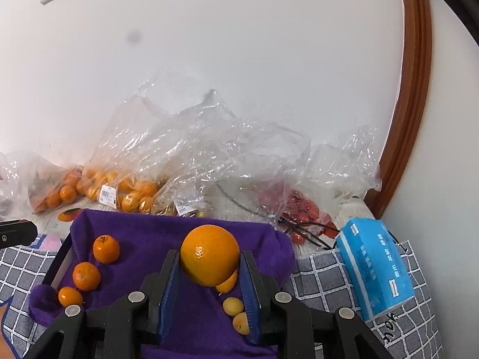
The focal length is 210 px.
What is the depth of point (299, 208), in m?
0.359
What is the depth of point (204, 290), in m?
0.263
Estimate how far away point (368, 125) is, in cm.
37.1
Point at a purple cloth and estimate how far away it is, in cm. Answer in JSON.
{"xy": [202, 338], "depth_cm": 21.6}
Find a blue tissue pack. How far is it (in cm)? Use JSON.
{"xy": [378, 274], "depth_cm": 20.9}
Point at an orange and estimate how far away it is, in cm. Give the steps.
Location: (210, 255)
Edges: (196, 282), (222, 228)
Span in the image = sqrt((222 - 196)^2 + (282 - 228)^2) = 60 px
True span: about 3.3 cm
Depth = focal length * true span / span in the image = 210 * 3.3 / 60 = 11.6 cm
